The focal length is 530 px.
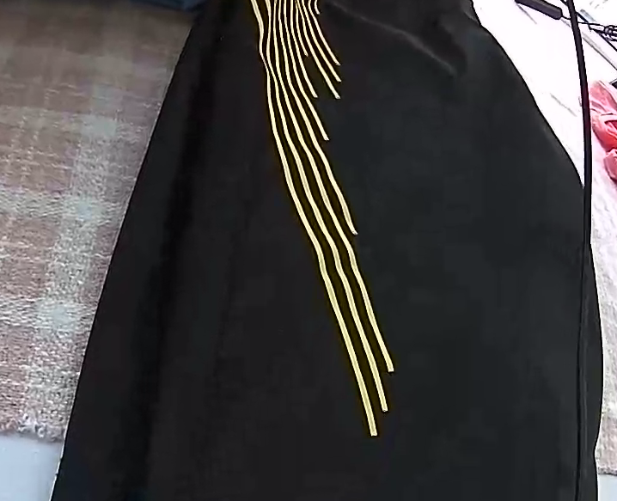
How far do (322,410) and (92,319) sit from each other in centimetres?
7.2

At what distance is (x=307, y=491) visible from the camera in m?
0.137

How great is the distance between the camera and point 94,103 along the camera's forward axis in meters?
0.176

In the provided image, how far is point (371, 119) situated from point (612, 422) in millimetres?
196

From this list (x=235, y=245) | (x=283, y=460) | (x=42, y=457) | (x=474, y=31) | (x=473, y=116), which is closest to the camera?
(x=42, y=457)

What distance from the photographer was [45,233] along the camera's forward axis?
140mm

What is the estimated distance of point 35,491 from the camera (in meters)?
0.103

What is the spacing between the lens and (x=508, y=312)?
21.8 cm

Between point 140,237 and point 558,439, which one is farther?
point 558,439

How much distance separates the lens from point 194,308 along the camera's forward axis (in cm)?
14.6

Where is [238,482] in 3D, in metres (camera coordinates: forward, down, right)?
(0.130, 0.061, -0.017)

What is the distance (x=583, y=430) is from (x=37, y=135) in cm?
25.5

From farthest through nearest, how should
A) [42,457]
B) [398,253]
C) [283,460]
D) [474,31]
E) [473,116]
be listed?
[474,31] > [473,116] > [398,253] > [283,460] > [42,457]

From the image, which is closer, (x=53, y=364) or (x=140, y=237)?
(x=53, y=364)

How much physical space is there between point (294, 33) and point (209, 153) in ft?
0.342

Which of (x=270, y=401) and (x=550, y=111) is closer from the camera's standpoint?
(x=270, y=401)

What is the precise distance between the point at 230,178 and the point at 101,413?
9.1cm

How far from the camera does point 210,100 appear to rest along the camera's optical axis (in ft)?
0.632

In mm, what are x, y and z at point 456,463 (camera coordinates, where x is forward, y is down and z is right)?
(168, 69, 54)

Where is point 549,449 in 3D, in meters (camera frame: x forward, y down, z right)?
(0.196, 0.074, 0.106)

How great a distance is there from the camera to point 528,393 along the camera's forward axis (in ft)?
0.666

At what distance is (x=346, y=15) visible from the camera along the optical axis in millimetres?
282
